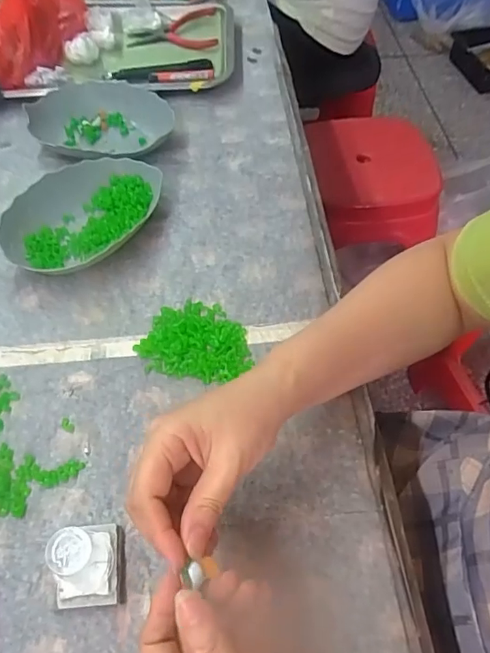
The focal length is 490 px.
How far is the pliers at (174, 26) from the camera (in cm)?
66.5
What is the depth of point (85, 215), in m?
0.464
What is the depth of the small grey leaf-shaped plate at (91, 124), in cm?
55.9
